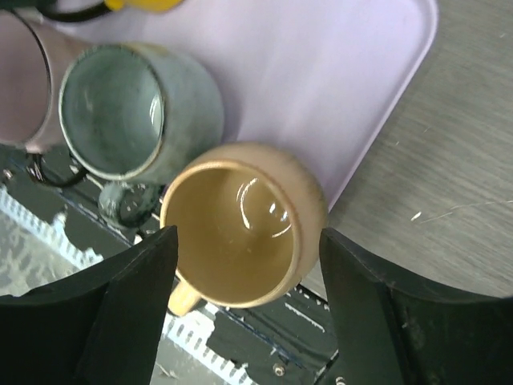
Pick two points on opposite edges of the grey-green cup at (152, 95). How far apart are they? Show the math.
True size ≈ 9.8 cm
Endpoints: (85, 167), (189, 57)
Apparent size = sqrt((189 - 85)^2 + (167 - 57)^2) = 151 px
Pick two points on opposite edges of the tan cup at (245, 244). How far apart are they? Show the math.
True size ≈ 9.4 cm
Endpoints: (235, 143), (252, 306)
Apparent size = sqrt((252 - 235)^2 + (306 - 143)^2) = 164 px
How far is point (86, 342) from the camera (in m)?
0.069
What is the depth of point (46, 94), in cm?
20.8
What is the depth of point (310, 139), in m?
0.236
